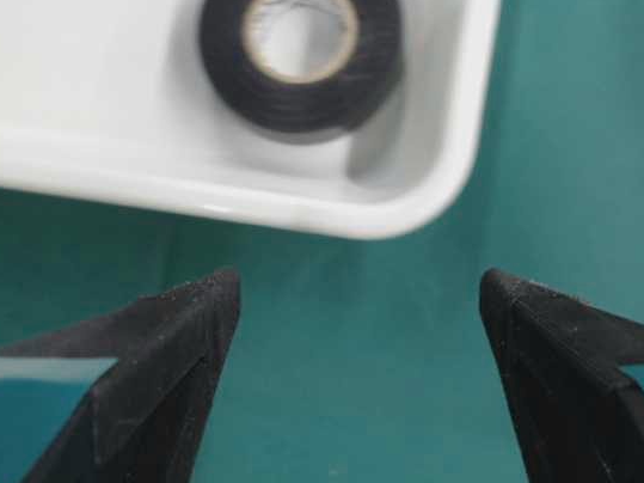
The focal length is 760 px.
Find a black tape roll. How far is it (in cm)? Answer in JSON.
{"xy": [343, 98], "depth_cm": 25.4}
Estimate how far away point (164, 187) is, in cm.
23.4
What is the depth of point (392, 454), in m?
0.262
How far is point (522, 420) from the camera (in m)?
0.138
